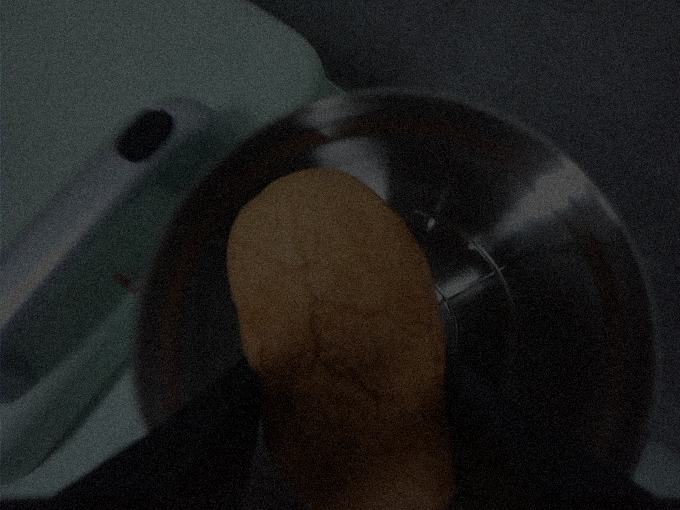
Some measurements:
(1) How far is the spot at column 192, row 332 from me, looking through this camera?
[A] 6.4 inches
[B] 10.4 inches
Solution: [A]
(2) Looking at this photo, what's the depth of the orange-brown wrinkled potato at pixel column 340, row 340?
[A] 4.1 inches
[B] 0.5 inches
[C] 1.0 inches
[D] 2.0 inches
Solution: [A]
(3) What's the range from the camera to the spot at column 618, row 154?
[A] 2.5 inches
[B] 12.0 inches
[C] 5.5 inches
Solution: [B]
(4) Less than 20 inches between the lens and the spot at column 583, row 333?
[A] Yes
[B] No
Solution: [A]
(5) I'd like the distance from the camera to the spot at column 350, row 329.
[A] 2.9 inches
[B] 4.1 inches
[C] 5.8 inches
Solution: [B]
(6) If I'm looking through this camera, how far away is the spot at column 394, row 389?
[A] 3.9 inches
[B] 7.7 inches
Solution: [A]
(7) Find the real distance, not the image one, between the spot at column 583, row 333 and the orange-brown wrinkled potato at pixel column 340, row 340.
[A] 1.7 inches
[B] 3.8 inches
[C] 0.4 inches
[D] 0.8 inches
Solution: [B]
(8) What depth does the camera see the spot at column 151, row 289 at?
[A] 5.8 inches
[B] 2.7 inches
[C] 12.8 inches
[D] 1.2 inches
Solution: [A]
